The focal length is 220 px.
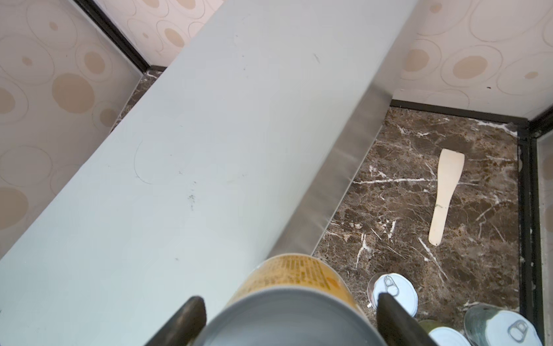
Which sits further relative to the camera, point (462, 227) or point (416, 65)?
point (416, 65)

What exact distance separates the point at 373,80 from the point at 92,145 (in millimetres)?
903

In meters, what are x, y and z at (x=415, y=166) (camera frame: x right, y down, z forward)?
(0.330, -0.013, 0.505)

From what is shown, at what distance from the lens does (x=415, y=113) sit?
553 mm

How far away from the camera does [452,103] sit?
0.552 m

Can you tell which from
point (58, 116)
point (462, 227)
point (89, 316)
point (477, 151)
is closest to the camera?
point (89, 316)

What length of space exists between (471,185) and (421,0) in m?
0.412

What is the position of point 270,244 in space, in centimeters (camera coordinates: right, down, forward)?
(-0.4, 5.1, 16.6)

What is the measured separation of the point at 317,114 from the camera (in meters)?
0.197

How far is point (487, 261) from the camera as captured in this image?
0.408 m

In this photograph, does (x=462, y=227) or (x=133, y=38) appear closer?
(x=462, y=227)

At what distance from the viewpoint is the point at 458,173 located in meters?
0.475

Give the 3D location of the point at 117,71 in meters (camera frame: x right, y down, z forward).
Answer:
(-0.542, -0.323, 0.807)

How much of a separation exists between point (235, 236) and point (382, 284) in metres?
0.337

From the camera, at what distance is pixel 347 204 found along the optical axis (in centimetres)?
51.0

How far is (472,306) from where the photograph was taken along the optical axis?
15.26 inches

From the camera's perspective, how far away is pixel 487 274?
0.401 metres

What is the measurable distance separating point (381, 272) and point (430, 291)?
94mm

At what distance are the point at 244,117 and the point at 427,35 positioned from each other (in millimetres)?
460

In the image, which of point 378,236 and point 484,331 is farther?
point 378,236

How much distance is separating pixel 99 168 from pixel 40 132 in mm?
640

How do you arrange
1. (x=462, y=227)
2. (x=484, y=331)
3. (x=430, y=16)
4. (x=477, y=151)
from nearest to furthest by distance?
(x=484, y=331)
(x=430, y=16)
(x=462, y=227)
(x=477, y=151)

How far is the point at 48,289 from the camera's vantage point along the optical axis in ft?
0.640
